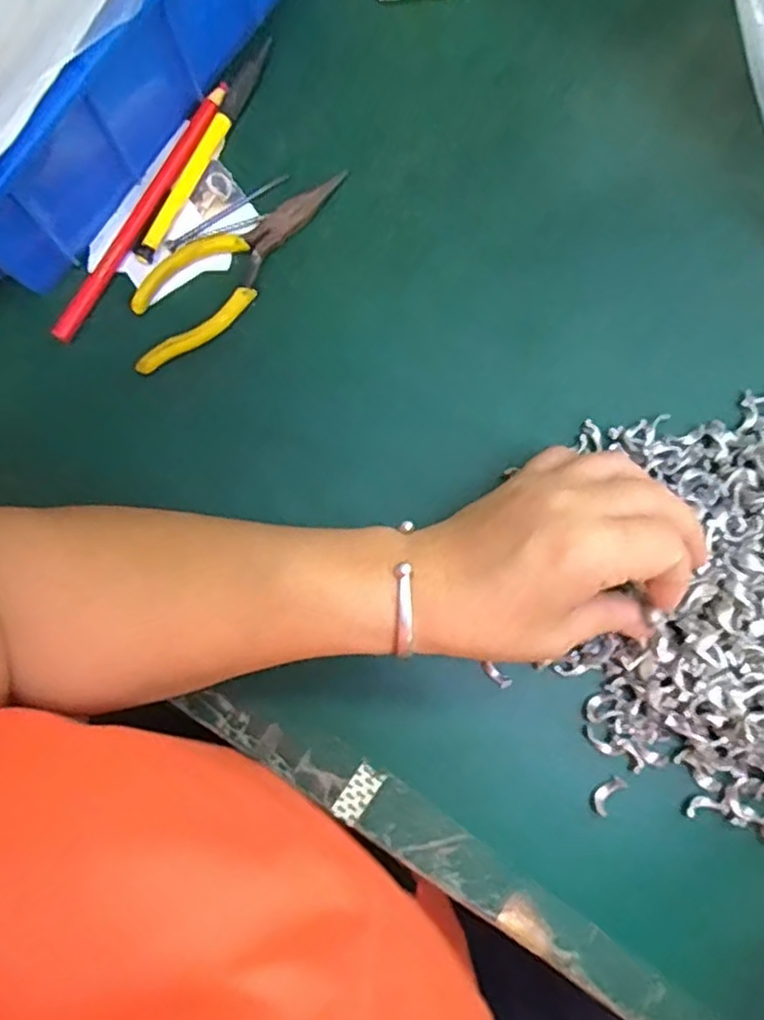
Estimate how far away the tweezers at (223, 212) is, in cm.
36.0
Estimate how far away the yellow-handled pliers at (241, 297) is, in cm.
35.4
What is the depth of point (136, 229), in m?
0.35
